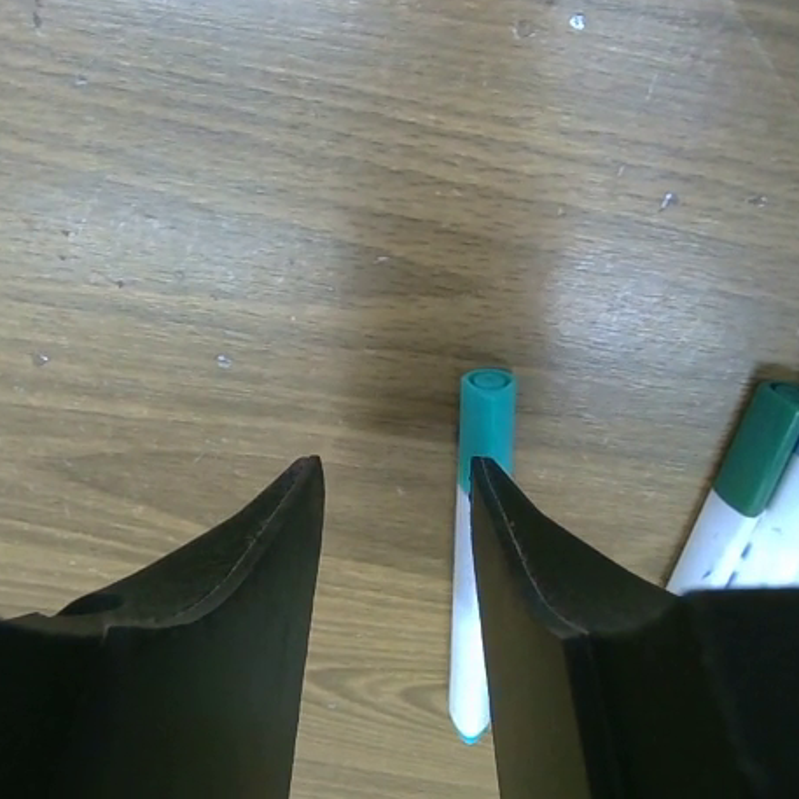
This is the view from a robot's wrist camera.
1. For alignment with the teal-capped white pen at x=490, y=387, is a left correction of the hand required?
no
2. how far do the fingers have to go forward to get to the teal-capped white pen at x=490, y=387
about 1.7 centimetres
